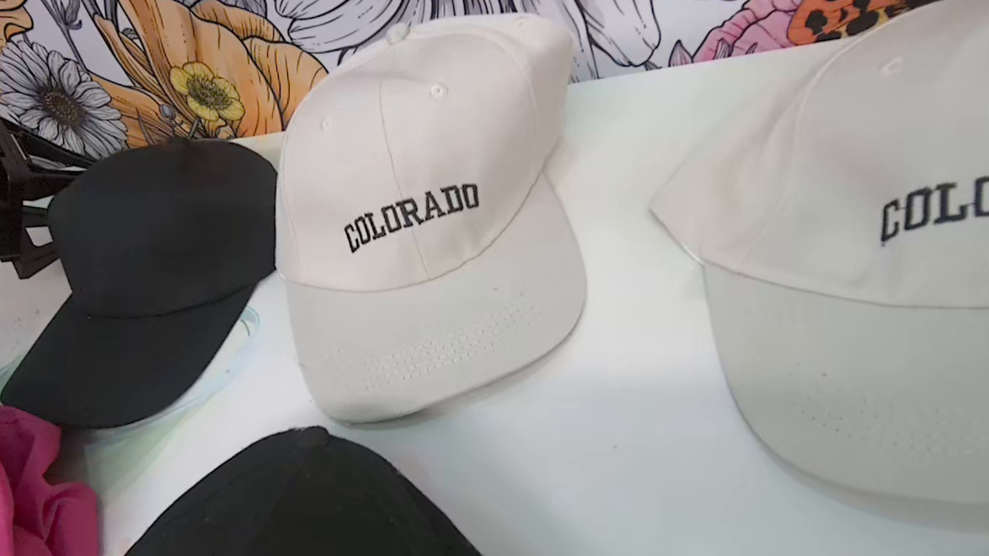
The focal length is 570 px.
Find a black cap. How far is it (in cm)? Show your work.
Location: (161, 223)
Edge pixels: (62, 261), (243, 309)
Size in the image = sqrt((243 - 62)^2 + (309 - 261)^2) = 187 px
True size: about 13.1 cm
Depth = focal length * true size / size in the image = 570 * 13.1 / 187 = 39.9 cm
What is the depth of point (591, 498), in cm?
24.9
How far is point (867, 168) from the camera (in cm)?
23.5
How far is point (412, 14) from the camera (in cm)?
41.3
